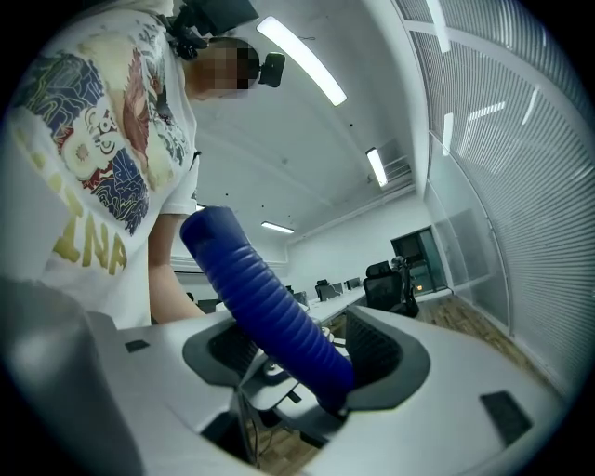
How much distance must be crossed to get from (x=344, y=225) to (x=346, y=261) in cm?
124.8

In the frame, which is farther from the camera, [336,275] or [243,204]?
[336,275]

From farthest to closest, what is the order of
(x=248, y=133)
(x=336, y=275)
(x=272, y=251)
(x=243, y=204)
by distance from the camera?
1. (x=272, y=251)
2. (x=336, y=275)
3. (x=243, y=204)
4. (x=248, y=133)

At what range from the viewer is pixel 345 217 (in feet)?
14.950

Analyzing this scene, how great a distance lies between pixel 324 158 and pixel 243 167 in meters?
1.799

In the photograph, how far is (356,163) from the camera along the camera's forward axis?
304.6 cm

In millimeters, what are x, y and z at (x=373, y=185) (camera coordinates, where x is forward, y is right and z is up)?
(3758, 2156, 1524)

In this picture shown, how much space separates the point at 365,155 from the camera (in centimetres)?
288.5

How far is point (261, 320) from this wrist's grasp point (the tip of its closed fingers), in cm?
4.7

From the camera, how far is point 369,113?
2.006m

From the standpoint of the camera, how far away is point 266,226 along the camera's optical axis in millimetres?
4581

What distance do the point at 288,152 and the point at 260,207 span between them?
179.6cm

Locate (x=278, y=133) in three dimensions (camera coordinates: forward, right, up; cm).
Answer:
(219.8, -41.5, 189.1)

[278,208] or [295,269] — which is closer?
[278,208]

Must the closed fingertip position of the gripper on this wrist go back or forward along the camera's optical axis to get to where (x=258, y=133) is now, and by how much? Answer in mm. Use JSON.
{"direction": "forward", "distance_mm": 2023}

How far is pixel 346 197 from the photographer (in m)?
4.119

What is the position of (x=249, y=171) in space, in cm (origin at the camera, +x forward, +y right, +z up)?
(279.9, -113.0, 142.8)

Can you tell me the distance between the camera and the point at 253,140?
2226 millimetres

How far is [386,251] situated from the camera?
372.0 cm

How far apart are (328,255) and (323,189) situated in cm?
231.1

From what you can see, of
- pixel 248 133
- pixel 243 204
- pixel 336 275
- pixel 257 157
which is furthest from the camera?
pixel 336 275

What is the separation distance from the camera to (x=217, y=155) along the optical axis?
227.8 cm

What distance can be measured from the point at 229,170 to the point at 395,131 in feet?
11.561

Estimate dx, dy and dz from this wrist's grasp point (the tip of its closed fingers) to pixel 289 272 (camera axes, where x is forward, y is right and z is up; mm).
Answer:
(5641, -475, -1485)

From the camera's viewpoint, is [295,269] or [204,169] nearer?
[204,169]

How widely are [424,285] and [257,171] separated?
5.291 m

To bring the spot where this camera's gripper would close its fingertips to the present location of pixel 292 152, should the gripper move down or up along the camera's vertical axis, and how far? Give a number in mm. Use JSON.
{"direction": "up", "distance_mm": 1774}
